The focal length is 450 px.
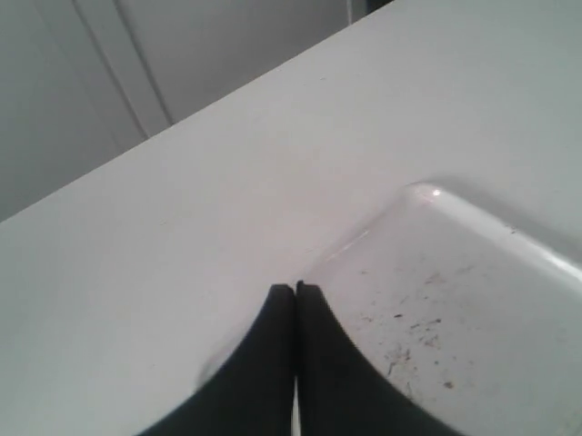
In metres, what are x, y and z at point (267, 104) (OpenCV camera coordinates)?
(-0.026, -0.111, 0.535)

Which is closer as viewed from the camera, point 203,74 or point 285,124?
point 285,124

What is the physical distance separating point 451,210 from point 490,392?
0.484 feet

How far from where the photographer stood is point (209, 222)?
0.429 metres

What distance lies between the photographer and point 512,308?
31.5 cm

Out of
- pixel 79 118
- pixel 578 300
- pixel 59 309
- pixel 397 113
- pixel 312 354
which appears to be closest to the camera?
pixel 312 354

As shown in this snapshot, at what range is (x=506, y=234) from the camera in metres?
0.351

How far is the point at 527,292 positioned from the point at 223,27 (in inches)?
28.21

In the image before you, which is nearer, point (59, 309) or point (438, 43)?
point (59, 309)

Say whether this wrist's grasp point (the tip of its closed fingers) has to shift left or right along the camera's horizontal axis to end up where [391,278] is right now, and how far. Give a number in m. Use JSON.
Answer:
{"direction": "right", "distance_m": 0.078}

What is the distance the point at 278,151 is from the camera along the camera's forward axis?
47.7 centimetres

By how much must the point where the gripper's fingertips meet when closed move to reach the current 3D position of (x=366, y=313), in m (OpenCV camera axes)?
(0.056, 0.054, 0.213)

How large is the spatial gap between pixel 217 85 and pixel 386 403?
885mm

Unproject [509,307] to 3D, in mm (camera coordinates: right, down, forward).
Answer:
(153, 76, 315)

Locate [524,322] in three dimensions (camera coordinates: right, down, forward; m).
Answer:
(0.159, 0.084, 0.307)

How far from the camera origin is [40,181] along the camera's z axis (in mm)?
770

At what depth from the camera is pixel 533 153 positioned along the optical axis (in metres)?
0.402

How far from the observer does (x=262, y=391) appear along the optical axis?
0.070m

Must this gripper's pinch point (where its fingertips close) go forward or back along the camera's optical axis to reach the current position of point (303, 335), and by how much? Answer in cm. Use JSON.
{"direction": "back", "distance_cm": 3.0}

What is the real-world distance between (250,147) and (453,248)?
0.781 ft

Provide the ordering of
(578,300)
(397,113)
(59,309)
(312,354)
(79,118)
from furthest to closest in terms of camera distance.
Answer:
(79,118), (397,113), (59,309), (578,300), (312,354)

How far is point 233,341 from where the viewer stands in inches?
13.27

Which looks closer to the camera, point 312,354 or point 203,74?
point 312,354

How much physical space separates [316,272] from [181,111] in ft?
1.973

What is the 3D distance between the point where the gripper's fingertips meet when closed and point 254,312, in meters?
0.238

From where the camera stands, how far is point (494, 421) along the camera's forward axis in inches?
10.72

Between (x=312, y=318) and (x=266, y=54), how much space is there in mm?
907
